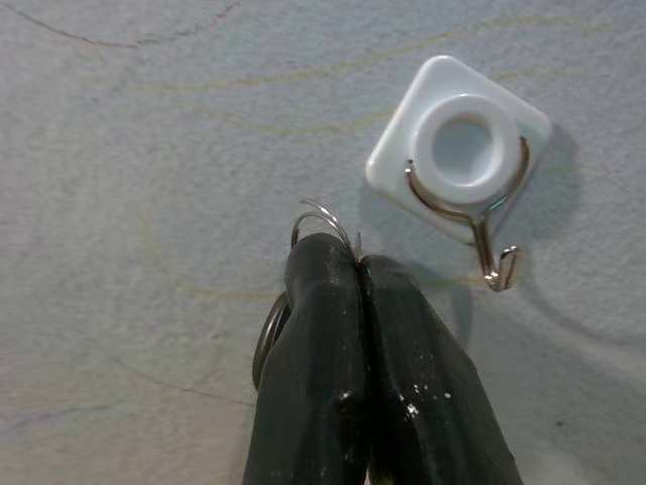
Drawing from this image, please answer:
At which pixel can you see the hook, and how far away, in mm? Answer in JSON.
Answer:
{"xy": [474, 152], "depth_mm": 117}

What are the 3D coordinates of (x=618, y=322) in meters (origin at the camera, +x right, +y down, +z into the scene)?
(0.094, 0.027, 0.132)

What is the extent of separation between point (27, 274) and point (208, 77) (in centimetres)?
8.2

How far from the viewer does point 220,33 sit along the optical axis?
0.383 feet

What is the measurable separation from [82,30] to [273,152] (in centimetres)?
6.4

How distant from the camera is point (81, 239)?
0.409 feet

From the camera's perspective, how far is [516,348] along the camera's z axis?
133 mm

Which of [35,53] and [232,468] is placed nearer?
[35,53]

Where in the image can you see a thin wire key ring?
[321,216]

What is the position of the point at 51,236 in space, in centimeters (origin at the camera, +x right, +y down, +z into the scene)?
(-8.4, -0.1, 12.4)

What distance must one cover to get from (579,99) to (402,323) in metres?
0.10

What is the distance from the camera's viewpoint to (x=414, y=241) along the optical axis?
0.12 meters

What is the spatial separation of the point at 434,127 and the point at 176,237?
0.270 feet

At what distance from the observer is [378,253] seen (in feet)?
0.41

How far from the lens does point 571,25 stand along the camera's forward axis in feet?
0.39

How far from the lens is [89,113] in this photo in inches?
4.70

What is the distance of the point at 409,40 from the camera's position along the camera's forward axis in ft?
0.39
